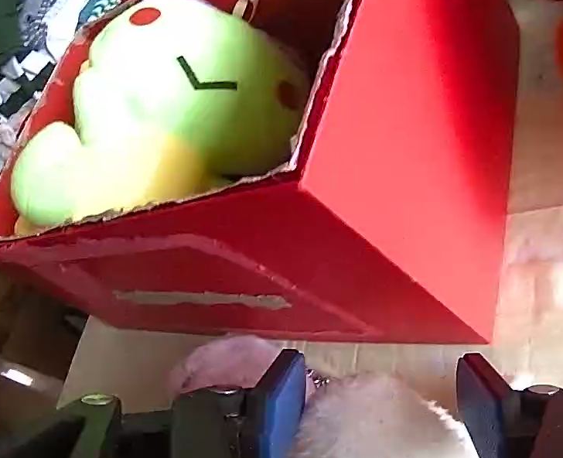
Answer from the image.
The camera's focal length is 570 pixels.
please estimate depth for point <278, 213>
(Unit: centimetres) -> It's about 16.1 cm away.
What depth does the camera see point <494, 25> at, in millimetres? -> 256 mm from the camera.
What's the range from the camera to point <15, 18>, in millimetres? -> It's roughly 681 mm from the lens.
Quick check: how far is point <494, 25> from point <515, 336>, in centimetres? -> approx 15.0 cm
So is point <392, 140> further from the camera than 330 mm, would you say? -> Nope.
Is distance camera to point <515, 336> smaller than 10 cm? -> Nope.
